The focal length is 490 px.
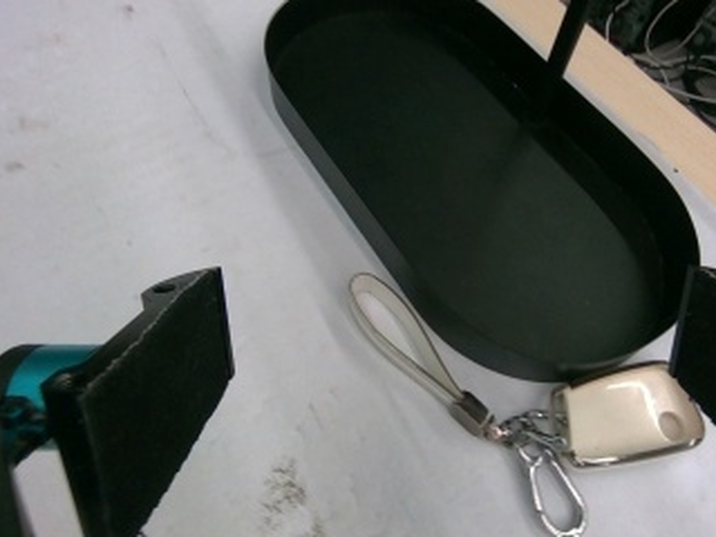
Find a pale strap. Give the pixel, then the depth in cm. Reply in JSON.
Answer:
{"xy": [406, 334], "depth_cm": 23.3}

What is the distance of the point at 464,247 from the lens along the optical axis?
0.839ft

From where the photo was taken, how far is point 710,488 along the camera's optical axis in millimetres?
201

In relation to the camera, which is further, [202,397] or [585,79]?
[585,79]

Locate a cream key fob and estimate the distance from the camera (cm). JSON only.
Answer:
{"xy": [627, 417], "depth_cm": 20.2}

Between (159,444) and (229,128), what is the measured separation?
24.9cm

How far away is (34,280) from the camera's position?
24.1cm

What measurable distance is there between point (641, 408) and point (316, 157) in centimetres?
20.0

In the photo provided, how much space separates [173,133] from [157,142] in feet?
0.034

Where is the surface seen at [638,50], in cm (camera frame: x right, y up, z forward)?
(79.1, 61.5, 130.0)

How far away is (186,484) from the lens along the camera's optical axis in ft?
0.652

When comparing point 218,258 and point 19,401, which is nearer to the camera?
point 19,401

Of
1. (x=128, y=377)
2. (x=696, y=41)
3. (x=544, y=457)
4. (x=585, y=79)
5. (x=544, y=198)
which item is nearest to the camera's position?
(x=128, y=377)

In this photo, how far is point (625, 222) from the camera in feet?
0.875

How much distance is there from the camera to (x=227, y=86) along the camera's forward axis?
30.9cm

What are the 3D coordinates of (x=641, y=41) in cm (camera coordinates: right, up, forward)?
(78.4, 63.0, 127.8)

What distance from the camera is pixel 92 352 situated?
72 millimetres

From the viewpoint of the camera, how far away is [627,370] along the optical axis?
0.695 feet

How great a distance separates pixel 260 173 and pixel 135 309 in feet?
0.319

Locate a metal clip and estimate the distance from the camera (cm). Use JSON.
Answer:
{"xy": [551, 495], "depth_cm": 19.8}

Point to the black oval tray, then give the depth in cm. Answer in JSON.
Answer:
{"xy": [462, 146], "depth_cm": 29.0}
